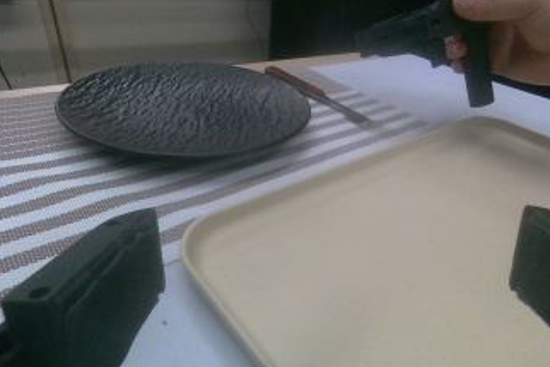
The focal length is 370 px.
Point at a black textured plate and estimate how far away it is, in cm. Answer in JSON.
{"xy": [180, 108], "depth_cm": 34.3}
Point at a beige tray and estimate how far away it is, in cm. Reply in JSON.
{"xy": [415, 250], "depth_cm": 22.7}
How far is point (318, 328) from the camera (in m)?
0.172
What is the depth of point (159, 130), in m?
0.303
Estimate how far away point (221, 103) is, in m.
0.363
